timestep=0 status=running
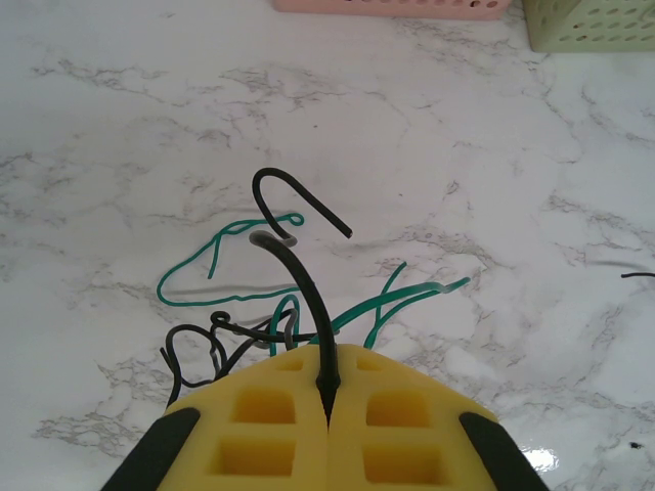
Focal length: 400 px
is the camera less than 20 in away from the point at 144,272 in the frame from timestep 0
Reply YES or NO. YES.
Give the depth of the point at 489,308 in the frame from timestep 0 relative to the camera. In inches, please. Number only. 11.9
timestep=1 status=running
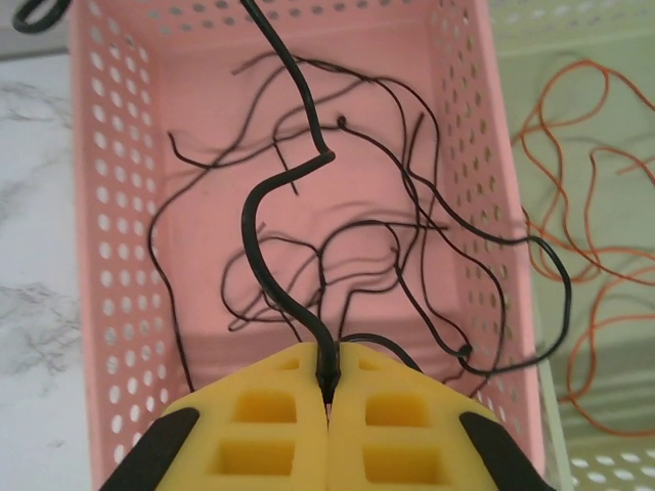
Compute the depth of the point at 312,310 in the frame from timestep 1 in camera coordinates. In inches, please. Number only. 10.4
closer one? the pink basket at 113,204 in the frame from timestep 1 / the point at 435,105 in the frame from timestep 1 pink basket at 113,204 in the frame from timestep 1
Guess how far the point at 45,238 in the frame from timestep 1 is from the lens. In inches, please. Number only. 11.1
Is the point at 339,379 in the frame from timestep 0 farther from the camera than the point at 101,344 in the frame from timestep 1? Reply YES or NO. NO.
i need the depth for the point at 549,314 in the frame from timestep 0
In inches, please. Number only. 12.1
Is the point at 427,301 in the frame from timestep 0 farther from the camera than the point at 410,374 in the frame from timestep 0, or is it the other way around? point at 427,301 in the frame from timestep 0
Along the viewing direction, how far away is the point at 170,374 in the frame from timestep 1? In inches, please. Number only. 10.2
